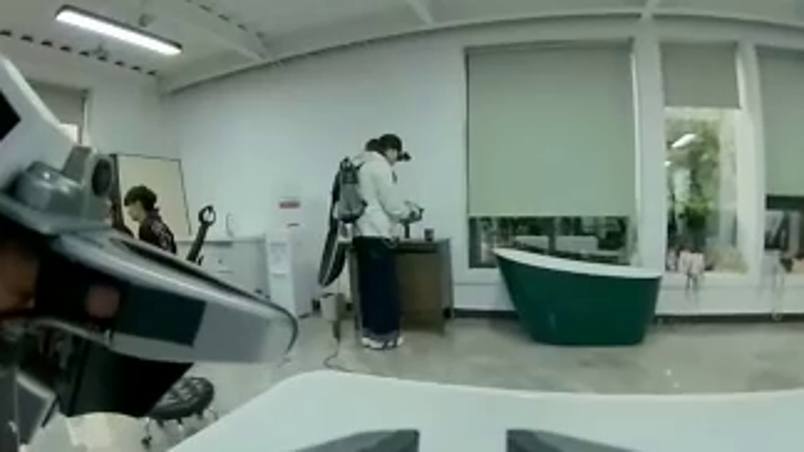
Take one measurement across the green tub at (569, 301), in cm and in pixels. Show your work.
Actual size ≈ 106.1 cm
Opposite edges: (509, 293), (654, 315)
Size in pixels = √((654 - 509)² + (315 - 293)²) = 147 px
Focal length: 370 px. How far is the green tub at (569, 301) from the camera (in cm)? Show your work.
Distance from the camera = focal length × actual size / size in pixels = 370 × 106.1 / 147 = 267.1 cm
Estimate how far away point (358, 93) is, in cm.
346.8
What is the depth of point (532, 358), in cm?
243.9
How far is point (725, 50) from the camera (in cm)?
279.6
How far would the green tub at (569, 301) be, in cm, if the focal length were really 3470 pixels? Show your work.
Distance from the camera = focal length × actual size / size in pixels = 3470 × 106.1 / 147 = 2504.5 cm
